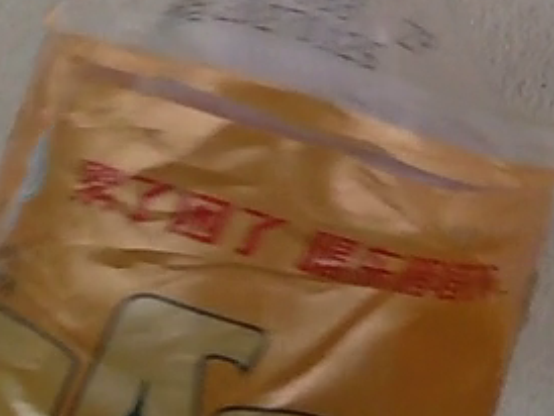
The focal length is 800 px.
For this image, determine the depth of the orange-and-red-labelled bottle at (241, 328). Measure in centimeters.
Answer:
5.9 centimeters
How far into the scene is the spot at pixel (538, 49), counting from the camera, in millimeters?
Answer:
103 millimeters
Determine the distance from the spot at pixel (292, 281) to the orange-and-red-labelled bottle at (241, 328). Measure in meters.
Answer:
0.005 meters
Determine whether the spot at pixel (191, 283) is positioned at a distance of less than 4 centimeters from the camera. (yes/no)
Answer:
no
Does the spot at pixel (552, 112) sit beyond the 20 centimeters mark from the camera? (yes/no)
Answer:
no
